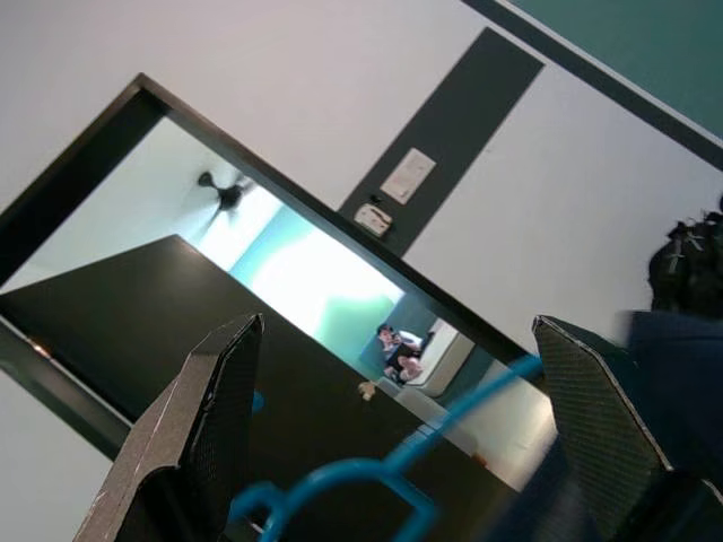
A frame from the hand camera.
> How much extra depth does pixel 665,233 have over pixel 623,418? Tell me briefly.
1027 millimeters, approximately.
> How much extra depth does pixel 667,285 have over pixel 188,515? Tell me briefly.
883 millimeters, approximately.
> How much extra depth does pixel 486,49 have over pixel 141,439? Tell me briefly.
1184 millimeters, approximately.
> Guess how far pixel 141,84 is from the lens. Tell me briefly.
Maybe 1226 millimeters.
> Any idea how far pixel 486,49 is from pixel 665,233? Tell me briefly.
roughly 673 millimeters
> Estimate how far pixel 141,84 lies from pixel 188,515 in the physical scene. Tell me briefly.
Close to 1388 millimeters.
